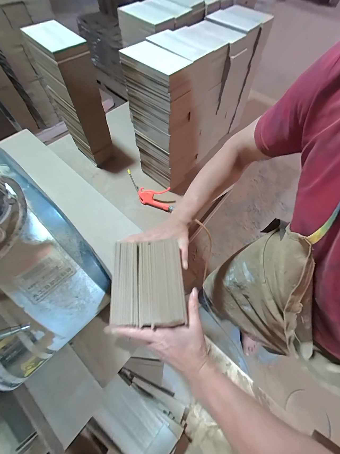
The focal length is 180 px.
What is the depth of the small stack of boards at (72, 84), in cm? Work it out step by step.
Edge pixels: (43, 22), (107, 160)
Physical size ≈ 52.6 cm
Size in the image = √((107 - 43)² + (160 - 22)²) = 152 px
Depth = focal length × physical size / size in the image = 180 × 52.6 / 152 = 62.3 cm
